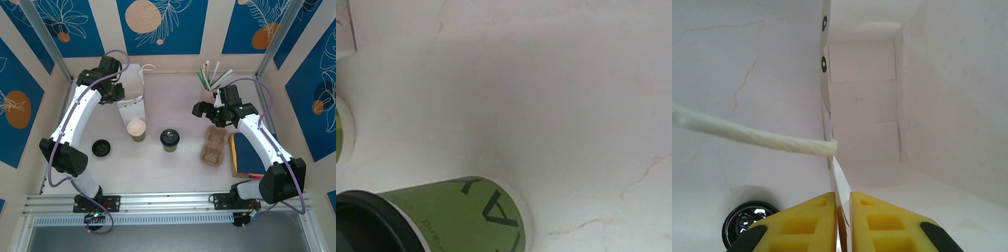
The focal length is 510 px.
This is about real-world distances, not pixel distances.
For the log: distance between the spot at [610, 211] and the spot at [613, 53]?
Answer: 87 millimetres
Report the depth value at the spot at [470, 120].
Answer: 331 millimetres
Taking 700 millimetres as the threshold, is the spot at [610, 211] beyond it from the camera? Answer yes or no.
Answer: no
